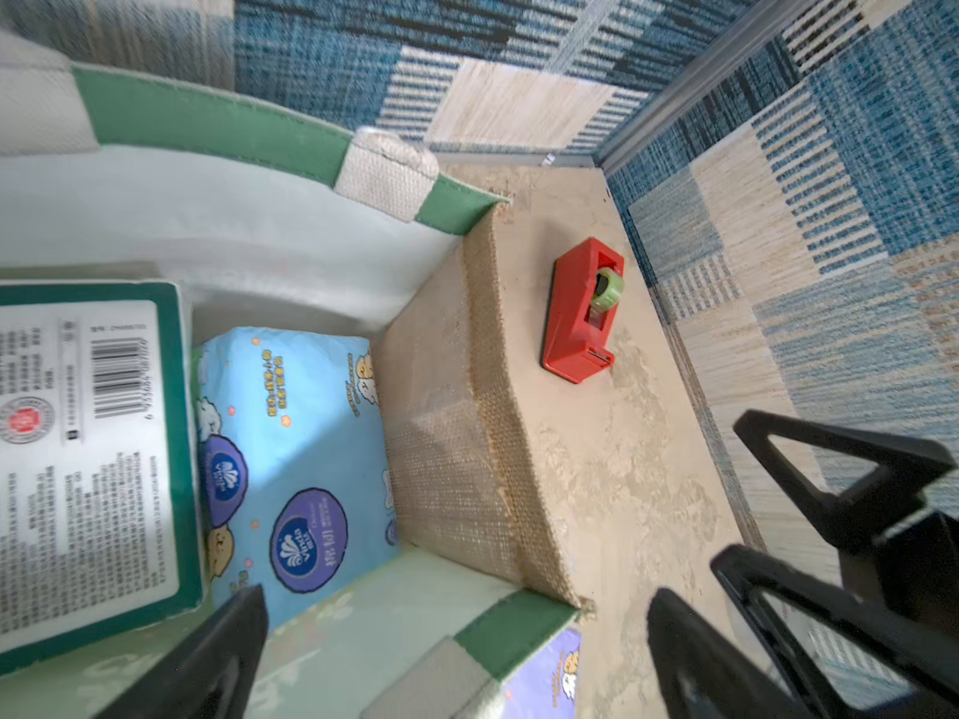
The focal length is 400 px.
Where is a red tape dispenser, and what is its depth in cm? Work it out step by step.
Position in the image: (580, 312)
Edge pixels: (574, 383), (592, 237)
Apparent size = √((592 - 574)² + (383 - 237)²) = 147 px
Physical size ≈ 16.7 cm
Distance = focal length × physical size / apparent size = 400 × 16.7 / 147 = 45.4 cm
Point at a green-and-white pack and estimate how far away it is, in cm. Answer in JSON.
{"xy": [41, 447], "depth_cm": 15.2}
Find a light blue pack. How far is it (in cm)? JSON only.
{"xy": [291, 447], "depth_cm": 20.8}
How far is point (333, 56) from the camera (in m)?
0.382
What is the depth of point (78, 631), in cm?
14.9
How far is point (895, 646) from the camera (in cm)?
12.3
